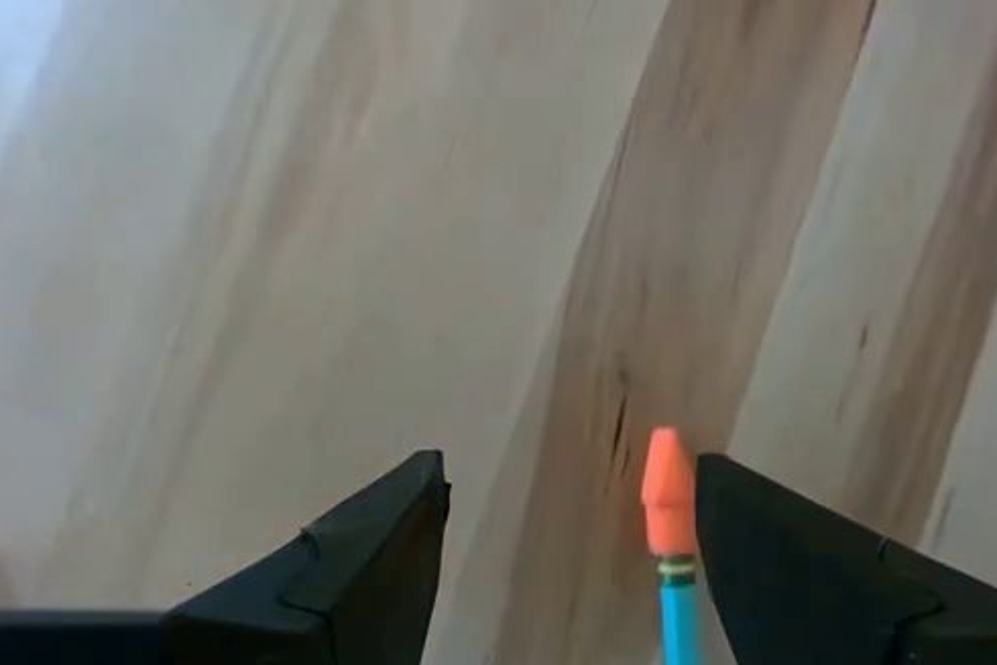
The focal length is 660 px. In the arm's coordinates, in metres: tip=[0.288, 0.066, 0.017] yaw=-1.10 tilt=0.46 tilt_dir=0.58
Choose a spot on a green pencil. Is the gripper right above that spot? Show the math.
Green pencil: at (676, 600)
Spot straight below the gripper: (577, 477)
Gap right in the image ≈ 0.019 m
Gap up in the image ≈ -0.026 m
Image right, in the arm's axes = (cos(yaw), sin(yaw)) = (cos(-1.10), sin(-1.10)) = (0.454, -0.891)
Image up, in the arm's axes = (-sin(yaw), cos(yaw)) = (0.891, 0.454)
Move = gap right × image right + gap up × image up = 0.019 × (0.454, -0.891) + (-0.026) × (0.891, 0.454) = (-0.015, -0.029) m
New position = tip + move = (0.288, 0.066) + (-0.015, -0.029) = (0.273, 0.037) m
Distance to move = √((-0.015)² + (-0.029)²) = 0.033 m
Lined up (within 0.02 m)? 0.033 ≥ 0.02, so no
